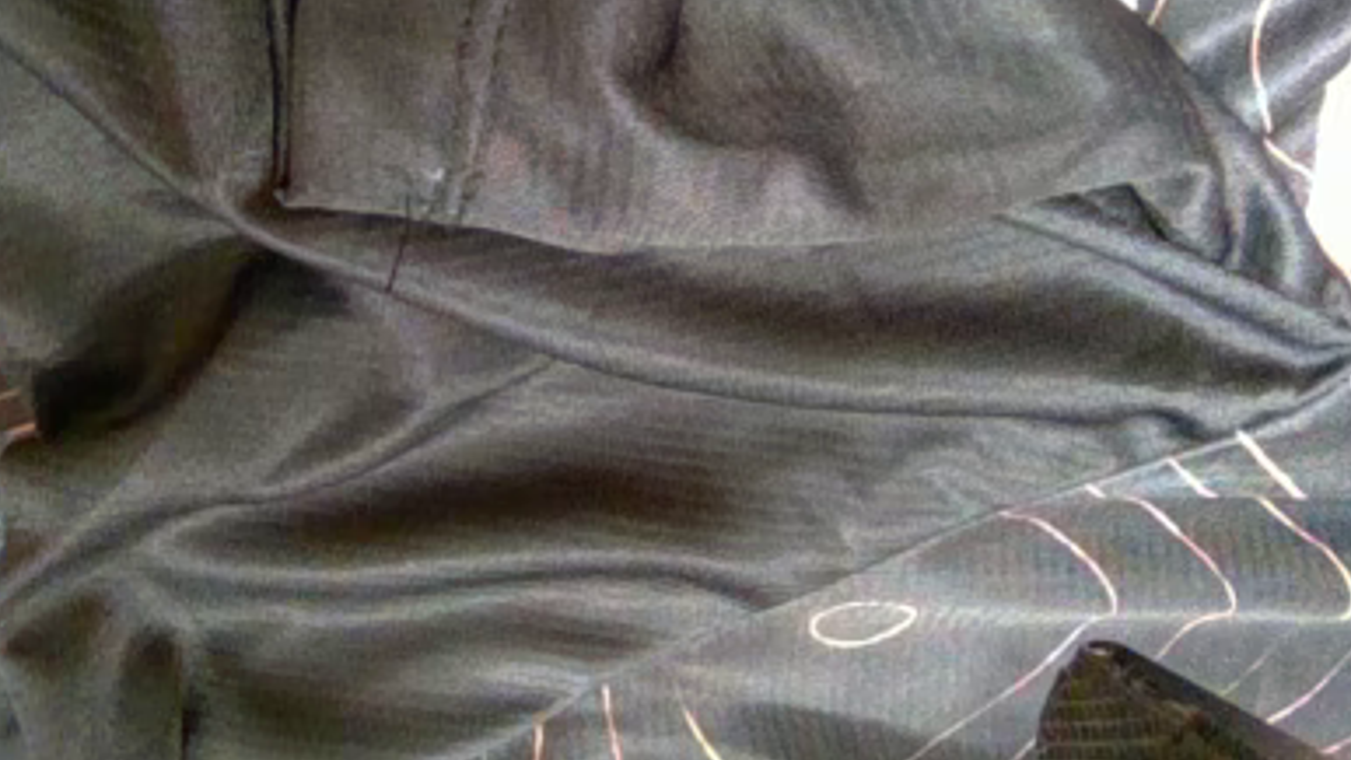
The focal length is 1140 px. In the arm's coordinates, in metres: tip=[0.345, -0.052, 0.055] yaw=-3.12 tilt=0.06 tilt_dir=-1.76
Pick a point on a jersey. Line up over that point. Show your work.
Jersey: at (547, 348)
Where the gripper would land: (504, 359)
Gap right in the image ~ 0.006 m
Gap up in the image ~ 0.003 m
Image right, in the arm's axes = (cos(yaw), sin(yaw)) = (cos(-3.12), sin(-3.12)) = (-1.000, -0.022)
Image up, in the arm's axes = (-sin(yaw), cos(yaw)) = (0.022, -1.000)
Move = gap right * image right + gap up * image up = 0.006 * (-1.000, -0.022) + 0.003 * (0.022, -1.000) = (-0.006, -0.003) m
New position = tip + move = (0.345, -0.052) + (-0.006, -0.003) = (0.339, -0.055) m
Length of the move = sqrt((-0.006)**2 + (-0.003)**2) = 0.007 m
Lined up to begin with (within 0.02 m)? 0.007 < 0.02, so yes
